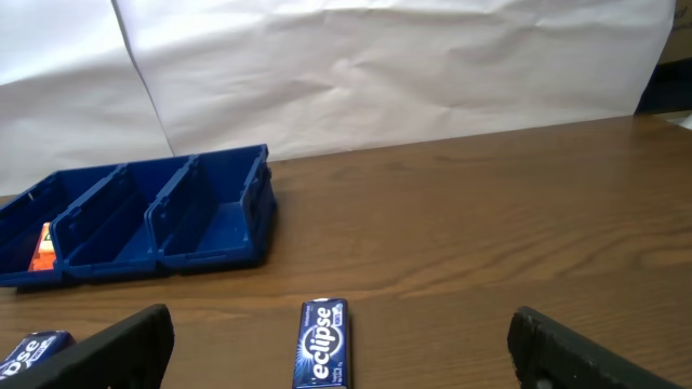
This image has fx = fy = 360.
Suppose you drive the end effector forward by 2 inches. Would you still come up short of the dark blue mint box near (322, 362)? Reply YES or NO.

YES

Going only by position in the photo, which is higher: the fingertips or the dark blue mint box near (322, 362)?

the fingertips

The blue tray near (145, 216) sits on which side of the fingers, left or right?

left

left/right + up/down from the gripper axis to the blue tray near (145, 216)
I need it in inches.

left: 7.9 inches; down: 4.3 inches

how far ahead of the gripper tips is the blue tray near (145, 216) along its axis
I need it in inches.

8.8 inches

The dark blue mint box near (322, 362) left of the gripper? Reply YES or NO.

YES

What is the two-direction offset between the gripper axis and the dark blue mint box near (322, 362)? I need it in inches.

left: 0.7 inches; down: 5.9 inches

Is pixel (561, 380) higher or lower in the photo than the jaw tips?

lower

